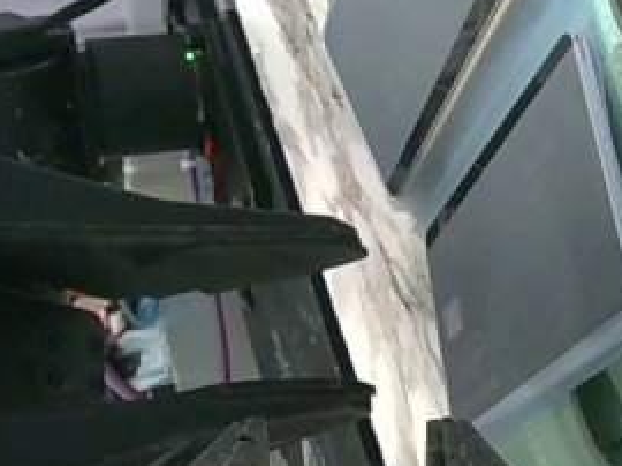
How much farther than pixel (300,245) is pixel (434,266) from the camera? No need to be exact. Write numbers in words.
Thirty-one millimetres
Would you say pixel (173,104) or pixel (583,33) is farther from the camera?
Pixel (173,104)
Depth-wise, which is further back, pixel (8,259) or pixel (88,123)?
Pixel (88,123)
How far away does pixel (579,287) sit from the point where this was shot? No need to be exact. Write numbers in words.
One hundred fifty-six millimetres
